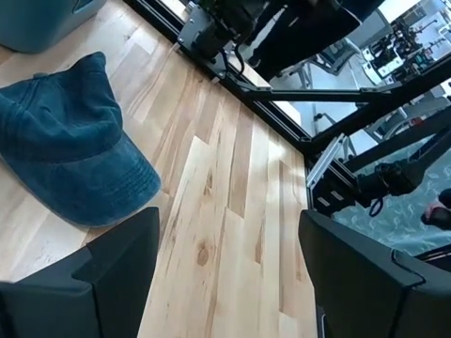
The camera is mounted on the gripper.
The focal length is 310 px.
From the camera's view, is the blue hat to the left of my hand?
A) Yes
B) No
A
Is the blue bin at (x=27, y=24) more than 20 cm distant from the gripper fingertips along a straight line?
A) No
B) Yes
B
Moving the blue hat toward the blue bin at (x=27, y=24): up or down, as seen in the picture?
A) down
B) up
B
do the fingertips undershoot the blue hat when the gripper goes 50 cm forward?
A) Yes
B) No
B
